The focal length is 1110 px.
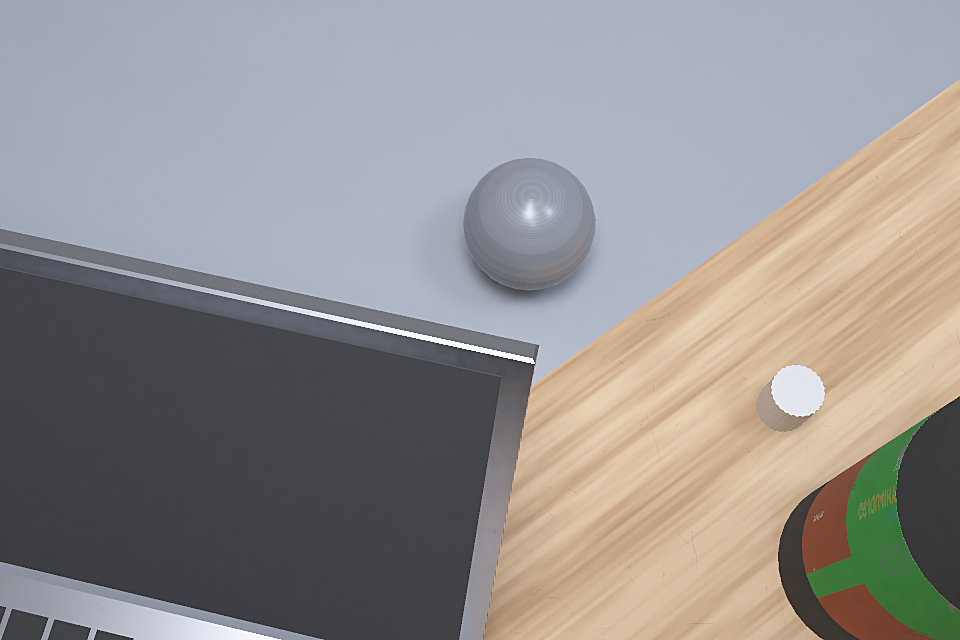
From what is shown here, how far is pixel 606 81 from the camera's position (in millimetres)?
568

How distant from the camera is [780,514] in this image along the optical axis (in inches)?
19.50

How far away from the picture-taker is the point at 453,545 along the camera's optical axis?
0.394 meters

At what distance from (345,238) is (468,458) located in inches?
8.24

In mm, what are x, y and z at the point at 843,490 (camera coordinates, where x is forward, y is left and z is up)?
(411, -134, -63)

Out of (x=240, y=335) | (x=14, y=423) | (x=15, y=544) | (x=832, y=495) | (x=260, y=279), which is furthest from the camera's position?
(x=260, y=279)

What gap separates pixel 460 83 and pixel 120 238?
18.5 centimetres

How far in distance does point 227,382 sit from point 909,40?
406 mm

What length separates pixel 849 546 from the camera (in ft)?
1.288

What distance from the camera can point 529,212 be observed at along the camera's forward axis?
47.9 centimetres

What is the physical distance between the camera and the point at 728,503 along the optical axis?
49.7 centimetres

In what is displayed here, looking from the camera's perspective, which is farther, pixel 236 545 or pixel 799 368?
pixel 799 368

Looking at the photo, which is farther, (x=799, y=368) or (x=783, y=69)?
(x=783, y=69)

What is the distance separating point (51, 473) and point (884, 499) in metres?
0.295

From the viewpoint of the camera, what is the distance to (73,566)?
461mm

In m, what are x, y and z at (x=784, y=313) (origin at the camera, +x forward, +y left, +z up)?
(0.526, -0.144, 0.003)

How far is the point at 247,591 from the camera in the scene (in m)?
0.445
